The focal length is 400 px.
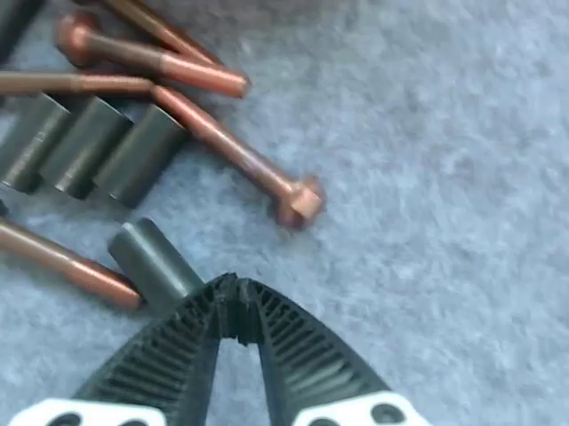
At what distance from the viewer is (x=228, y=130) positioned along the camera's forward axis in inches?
5.51

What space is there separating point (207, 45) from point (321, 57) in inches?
1.70

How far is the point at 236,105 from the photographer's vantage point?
0.488ft

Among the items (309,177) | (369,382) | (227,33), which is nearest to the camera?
(369,382)

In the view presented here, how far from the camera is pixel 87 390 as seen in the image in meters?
0.079

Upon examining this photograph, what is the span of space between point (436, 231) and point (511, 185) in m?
0.029

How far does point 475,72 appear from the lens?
14.2 cm

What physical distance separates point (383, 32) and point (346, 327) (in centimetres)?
10.5

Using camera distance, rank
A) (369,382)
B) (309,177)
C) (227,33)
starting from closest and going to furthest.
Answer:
(369,382) < (309,177) < (227,33)

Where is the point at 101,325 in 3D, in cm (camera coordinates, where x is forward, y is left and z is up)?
(14.0, 6.1, -4.1)

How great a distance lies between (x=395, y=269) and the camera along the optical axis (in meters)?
0.135

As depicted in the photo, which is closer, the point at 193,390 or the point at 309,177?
the point at 193,390

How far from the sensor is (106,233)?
0.145 m

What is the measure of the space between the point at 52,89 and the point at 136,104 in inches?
1.13

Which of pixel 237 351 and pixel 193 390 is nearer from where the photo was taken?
pixel 193 390

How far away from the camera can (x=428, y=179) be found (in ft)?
0.453

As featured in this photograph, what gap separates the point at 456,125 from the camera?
140mm

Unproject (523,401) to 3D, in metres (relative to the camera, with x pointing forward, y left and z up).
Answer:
(0.125, -0.075, -0.061)

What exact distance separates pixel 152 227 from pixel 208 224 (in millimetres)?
19

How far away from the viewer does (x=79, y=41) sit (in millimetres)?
143

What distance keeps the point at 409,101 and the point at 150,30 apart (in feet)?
0.317

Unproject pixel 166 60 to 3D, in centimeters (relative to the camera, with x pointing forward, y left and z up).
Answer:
(13.9, 3.9, 5.0)

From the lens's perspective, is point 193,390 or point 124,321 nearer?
point 193,390
